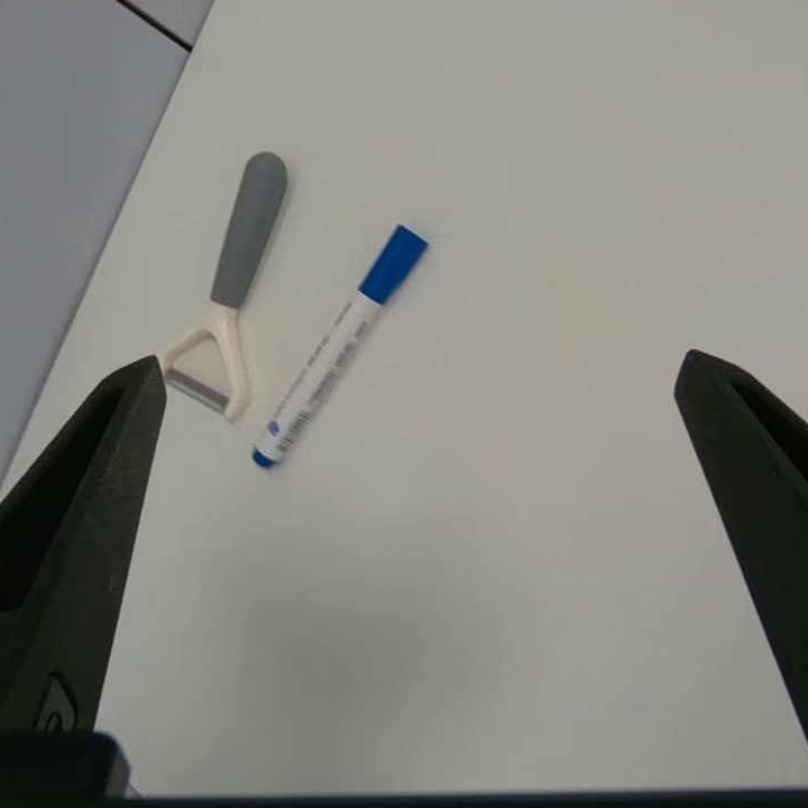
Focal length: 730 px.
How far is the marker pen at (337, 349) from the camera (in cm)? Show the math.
Actual size ≈ 14.7 cm
Edges: (260, 466), (414, 233)
Size in pixels = √((414 − 260)² + (466 − 233)²) = 279 px
Depth = focal length × actual size ÷ size in pixels = 730 × 14.7 ÷ 279 = 38.5 cm
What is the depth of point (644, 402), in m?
0.315
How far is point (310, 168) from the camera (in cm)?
39.8
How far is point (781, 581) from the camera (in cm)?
9.7
